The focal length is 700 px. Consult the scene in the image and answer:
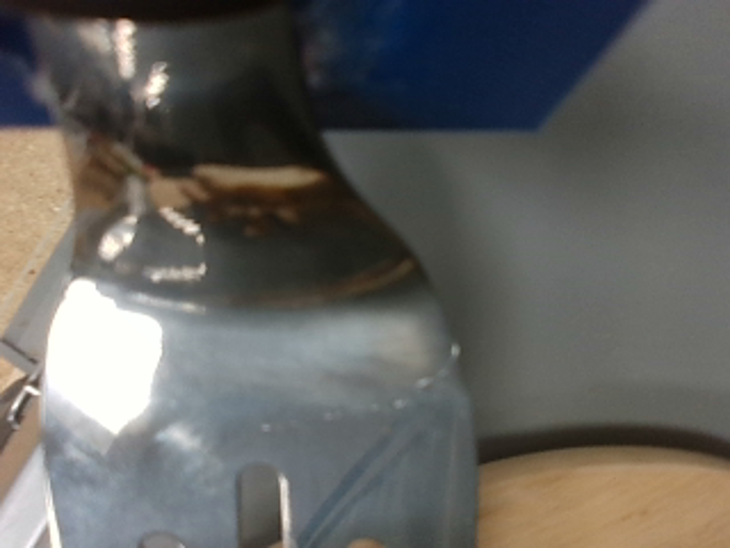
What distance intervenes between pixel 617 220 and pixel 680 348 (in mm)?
28

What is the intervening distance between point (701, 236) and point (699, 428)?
0.037 meters

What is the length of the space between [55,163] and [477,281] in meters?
0.291

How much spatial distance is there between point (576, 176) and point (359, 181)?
39 mm

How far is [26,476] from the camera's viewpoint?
12.6 centimetres

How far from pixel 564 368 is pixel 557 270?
0.019 m

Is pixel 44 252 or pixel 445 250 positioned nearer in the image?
pixel 445 250

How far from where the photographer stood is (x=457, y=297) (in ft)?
0.418

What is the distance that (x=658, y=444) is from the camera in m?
0.135

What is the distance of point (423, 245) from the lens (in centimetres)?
12.6

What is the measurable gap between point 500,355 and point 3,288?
0.311m

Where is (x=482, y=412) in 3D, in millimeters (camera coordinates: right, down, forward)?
(20, 26, 131)

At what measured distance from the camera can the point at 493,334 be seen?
0.129 metres

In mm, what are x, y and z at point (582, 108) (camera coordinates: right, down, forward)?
(37, -29, 125)

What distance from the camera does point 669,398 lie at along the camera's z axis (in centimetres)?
13.5

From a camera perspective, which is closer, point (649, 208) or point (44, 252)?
point (649, 208)

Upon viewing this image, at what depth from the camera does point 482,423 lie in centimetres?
13.1

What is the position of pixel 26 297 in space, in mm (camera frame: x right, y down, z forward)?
(-148, 11, 298)

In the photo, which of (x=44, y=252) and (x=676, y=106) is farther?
(x=44, y=252)

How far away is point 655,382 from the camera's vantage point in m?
0.134

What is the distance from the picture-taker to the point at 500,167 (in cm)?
12.5
